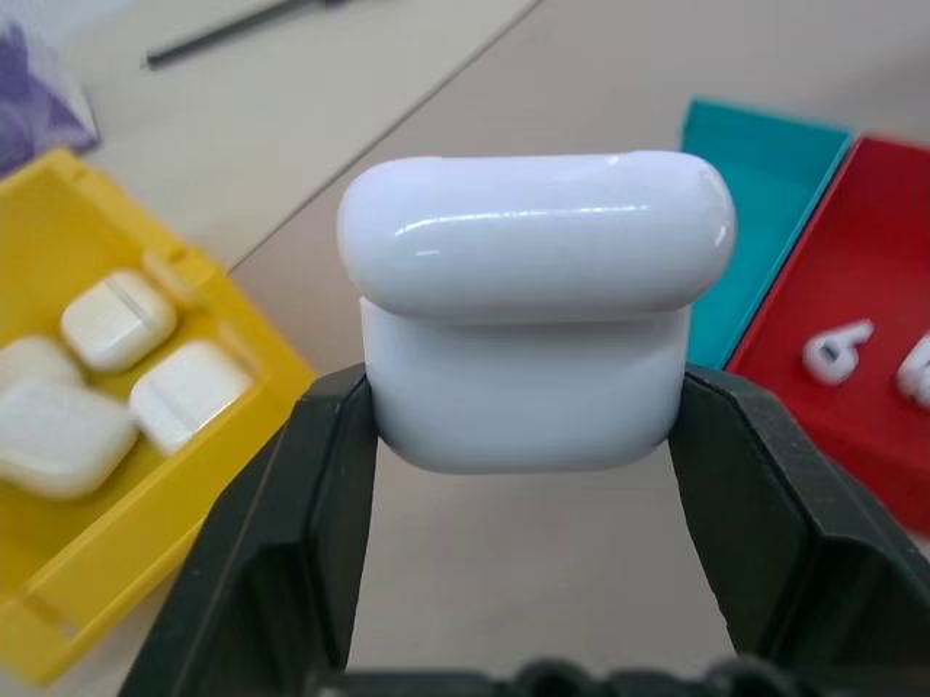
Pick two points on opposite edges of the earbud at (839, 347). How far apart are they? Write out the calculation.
True span ≈ 1.5 cm
Edge pixels: (825, 333), (857, 365)
Span in the image = sqrt((857 - 825)^2 + (365 - 333)^2) = 45 px
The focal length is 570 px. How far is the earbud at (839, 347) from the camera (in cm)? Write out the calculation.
Distance from the camera = focal length * true span / span in the image = 570 * 1.5 / 45 = 19.0 cm
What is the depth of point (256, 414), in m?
0.19
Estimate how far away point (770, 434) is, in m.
0.07
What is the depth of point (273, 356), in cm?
19.4
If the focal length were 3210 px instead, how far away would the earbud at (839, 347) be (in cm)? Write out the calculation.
Distance from the camera = focal length * true span / span in the image = 3210 * 1.5 / 45 = 107.0 cm
